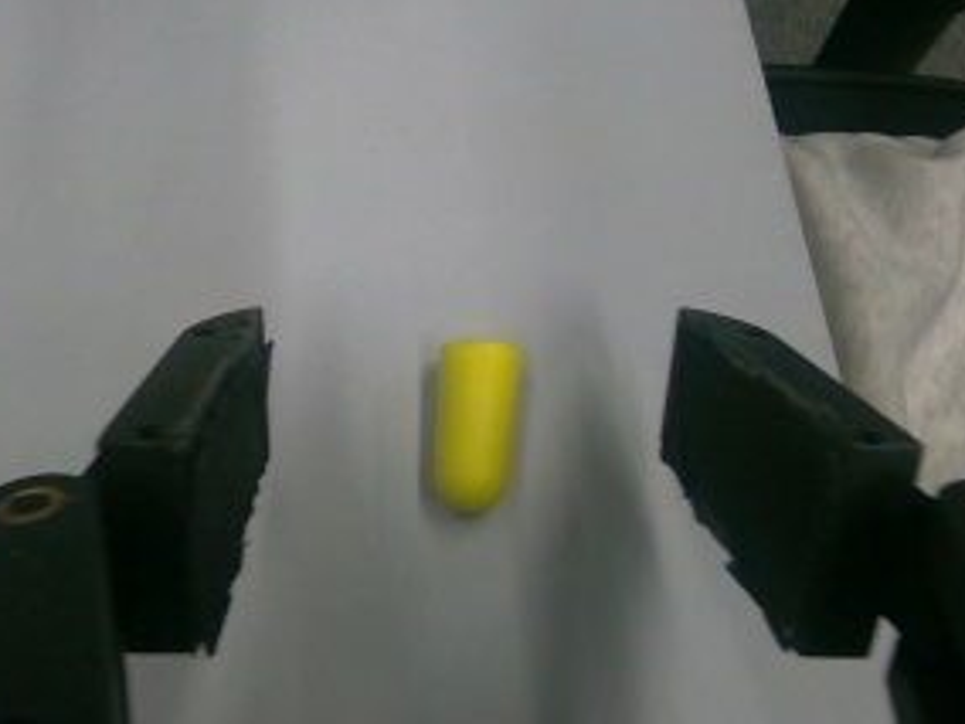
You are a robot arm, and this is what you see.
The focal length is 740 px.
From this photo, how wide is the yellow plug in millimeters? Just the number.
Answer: 12
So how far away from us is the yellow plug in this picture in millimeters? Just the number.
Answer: 109
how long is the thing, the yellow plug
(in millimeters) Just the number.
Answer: 26
